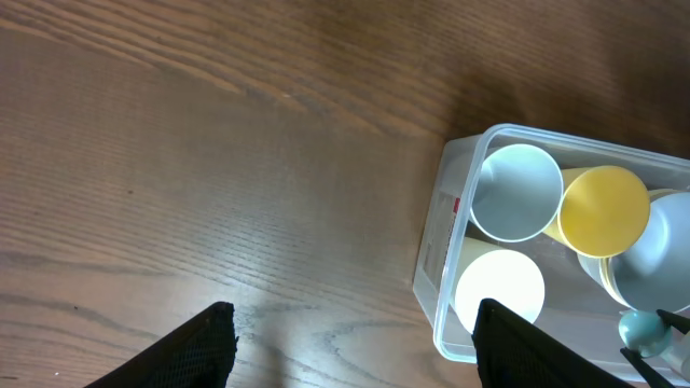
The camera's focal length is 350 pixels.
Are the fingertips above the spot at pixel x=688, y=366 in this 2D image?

yes

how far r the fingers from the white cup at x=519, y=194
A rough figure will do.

approx. 10 inches

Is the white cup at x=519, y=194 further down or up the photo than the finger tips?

up

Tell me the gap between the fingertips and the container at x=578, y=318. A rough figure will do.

approx. 16 inches

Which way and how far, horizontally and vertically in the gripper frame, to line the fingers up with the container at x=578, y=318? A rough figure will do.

right: 10 inches; down: 9 inches

